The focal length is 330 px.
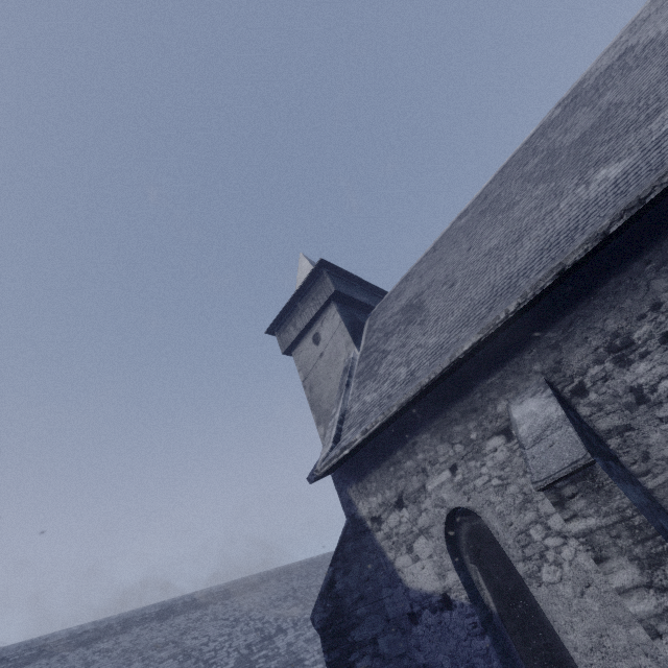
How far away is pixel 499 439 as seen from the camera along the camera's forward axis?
5.18 meters

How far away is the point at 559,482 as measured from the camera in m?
3.56

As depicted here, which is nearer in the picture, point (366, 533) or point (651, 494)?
point (651, 494)

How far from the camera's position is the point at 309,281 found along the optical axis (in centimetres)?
1406

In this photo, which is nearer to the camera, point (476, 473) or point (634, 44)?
point (476, 473)

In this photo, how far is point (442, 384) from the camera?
20.0 feet

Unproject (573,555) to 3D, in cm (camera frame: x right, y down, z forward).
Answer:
(304, 281, 424)

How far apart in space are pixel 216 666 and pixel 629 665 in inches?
743

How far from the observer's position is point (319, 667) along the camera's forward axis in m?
16.2

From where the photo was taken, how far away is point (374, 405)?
753cm

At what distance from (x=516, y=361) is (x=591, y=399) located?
3.50ft

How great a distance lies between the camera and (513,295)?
5348 mm

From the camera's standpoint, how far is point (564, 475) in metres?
3.47

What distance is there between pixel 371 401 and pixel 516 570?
12.9 ft

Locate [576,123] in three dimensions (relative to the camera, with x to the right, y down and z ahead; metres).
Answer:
(5.63, -4.88, 7.75)

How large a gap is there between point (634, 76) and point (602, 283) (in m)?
5.51

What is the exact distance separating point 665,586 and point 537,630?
103 inches

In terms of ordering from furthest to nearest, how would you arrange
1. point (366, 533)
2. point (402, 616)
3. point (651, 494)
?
1. point (366, 533)
2. point (402, 616)
3. point (651, 494)

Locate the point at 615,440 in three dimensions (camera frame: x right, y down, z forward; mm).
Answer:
(3520, 1339, 4180)

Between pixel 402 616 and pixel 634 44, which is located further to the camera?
pixel 634 44

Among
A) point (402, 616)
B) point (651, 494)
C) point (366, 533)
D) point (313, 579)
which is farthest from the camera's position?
point (313, 579)

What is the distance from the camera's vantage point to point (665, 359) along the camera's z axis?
4.01 meters

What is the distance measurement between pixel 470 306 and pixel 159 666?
2079cm
